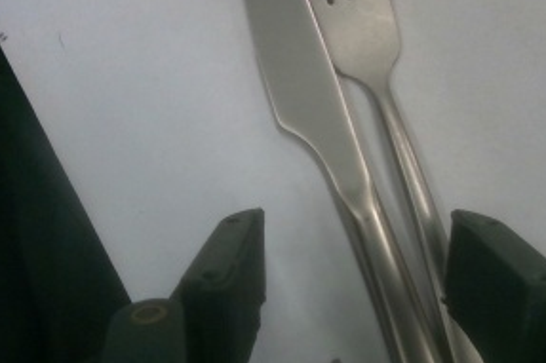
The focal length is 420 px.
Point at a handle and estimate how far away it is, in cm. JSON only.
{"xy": [371, 240], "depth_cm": 12.4}
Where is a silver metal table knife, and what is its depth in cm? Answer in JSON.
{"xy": [307, 99], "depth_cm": 12.8}
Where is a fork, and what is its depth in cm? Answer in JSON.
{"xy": [351, 6], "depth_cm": 12.9}
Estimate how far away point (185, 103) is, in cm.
13.0
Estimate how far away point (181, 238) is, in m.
0.13
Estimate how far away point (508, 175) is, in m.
0.12
